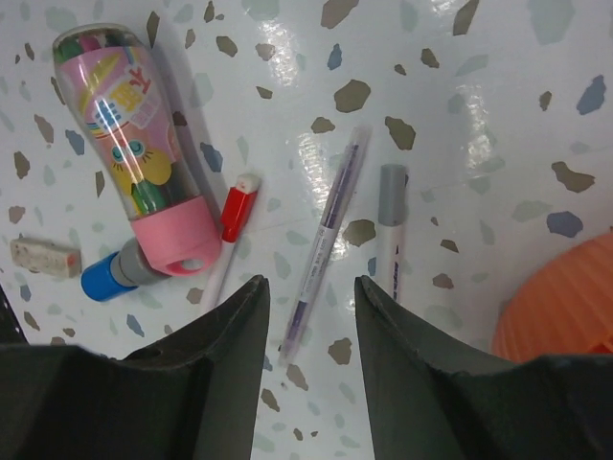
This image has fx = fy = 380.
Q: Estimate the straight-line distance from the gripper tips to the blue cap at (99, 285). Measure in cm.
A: around 16.5 centimetres
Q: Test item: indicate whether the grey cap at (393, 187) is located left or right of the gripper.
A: right
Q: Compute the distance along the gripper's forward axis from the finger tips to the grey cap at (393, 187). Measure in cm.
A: around 6.1 centimetres
